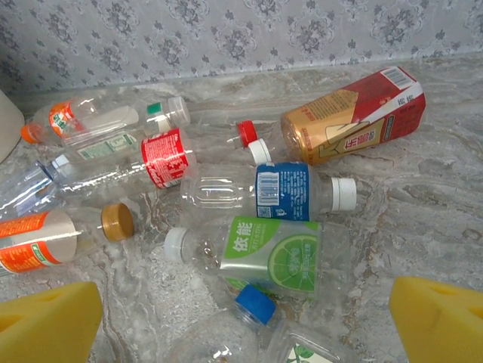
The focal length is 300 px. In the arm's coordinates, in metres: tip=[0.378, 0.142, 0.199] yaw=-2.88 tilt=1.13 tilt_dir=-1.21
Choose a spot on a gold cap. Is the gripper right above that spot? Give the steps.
Gold cap: pixel (116, 217)
Going straight down, the gripper lands: below the picture
Error right in the picture ~ -0.163 m
Error up in the picture ~ 0.132 m
Picture right, in the arm's axes = (cos(yaw), sin(yaw)) = (cos(-2.88), sin(-2.88)) = (-0.966, -0.259)
Picture up, in the arm's axes = (-sin(yaw), cos(yaw)) = (0.259, -0.966)
Move = error right * picture right + error up * picture up = -0.163 * (-0.966, -0.259) + 0.132 * (0.259, -0.966) = (0.192, -0.085) m
New position = tip + move = (0.378, 0.142) + (0.192, -0.085) = (0.570, 0.057) m
Length of the move = sqrt(0.192**2 + (-0.085)**2) = 0.210 m
Lined up (within 0.02 m)? 0.210 >= 0.02, so no
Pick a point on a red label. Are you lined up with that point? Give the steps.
Red label: pixel (164, 159)
Going straight down, the gripper lands: below the picture
Error right in the picture ~ -0.111 m
Error up in the picture ~ 0.189 m
Picture right, in the arm's axes = (cos(yaw), sin(yaw)) = (cos(-2.88), sin(-2.88)) = (-0.966, -0.259)
Picture up, in the arm's axes = (-sin(yaw), cos(yaw)) = (0.259, -0.966)
Move = error right * picture right + error up * picture up = -0.111 * (-0.966, -0.259) + 0.189 * (0.259, -0.966) = (0.156, -0.154) m
New position = tip + move = (0.378, 0.142) + (0.156, -0.154) = (0.534, -0.012) m
Length of the move = sqrt(0.156**2 + (-0.154)**2) = 0.219 m
Lined up (within 0.02 m)? 0.219 >= 0.02, so no
